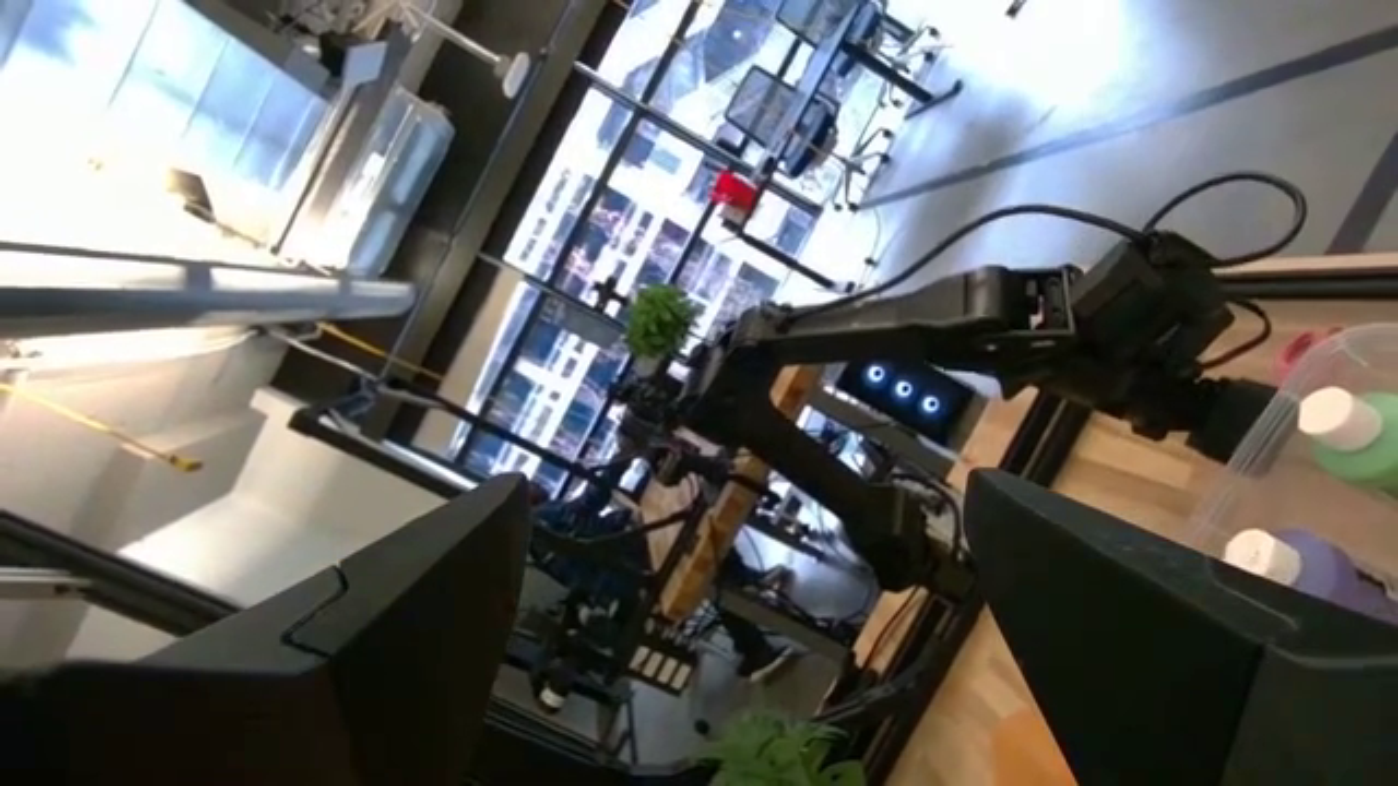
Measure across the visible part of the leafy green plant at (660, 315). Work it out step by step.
Physical span: about 20.5 cm
Edges: (642, 356), (674, 286)
Span in the image = sqrt((674 - 642)^2 + (356 - 286)^2) = 77 px
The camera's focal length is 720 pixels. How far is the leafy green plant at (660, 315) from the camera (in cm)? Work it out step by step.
Depth = focal length * physical span / span in the image = 720 * 20.5 / 77 = 191.7 cm
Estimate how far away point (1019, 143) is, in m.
3.29
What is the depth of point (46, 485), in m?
2.90
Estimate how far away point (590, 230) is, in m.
4.24
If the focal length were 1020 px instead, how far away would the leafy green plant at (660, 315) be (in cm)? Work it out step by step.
Depth = focal length * physical span / span in the image = 1020 * 20.5 / 77 = 271.6 cm
